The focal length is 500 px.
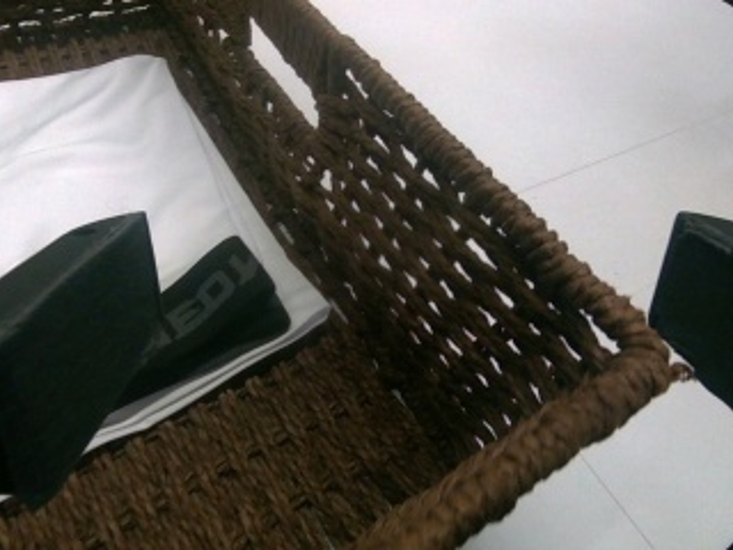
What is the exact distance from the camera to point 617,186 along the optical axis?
13.25 inches

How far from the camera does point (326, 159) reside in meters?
0.21

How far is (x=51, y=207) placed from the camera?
235 millimetres

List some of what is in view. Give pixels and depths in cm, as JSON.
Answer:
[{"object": "white cloth", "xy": [26, 147], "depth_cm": 25.2}]

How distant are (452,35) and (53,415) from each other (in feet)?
1.43

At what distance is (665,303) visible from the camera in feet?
0.28

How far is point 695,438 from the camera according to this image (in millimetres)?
233

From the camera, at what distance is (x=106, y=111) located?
0.27m

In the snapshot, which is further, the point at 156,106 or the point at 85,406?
the point at 156,106

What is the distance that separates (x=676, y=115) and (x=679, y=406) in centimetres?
27.3

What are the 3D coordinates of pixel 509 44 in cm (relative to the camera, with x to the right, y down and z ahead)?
(12.4, -19.9, 42.6)

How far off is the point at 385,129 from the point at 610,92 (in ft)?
1.06

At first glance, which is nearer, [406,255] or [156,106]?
[406,255]

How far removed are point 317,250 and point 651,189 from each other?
0.24 metres

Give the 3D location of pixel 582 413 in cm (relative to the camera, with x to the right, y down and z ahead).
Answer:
(4.2, 2.7, 9.6)

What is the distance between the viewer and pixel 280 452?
19.5 cm

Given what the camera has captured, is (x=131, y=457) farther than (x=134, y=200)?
No

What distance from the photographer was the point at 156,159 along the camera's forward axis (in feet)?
0.86
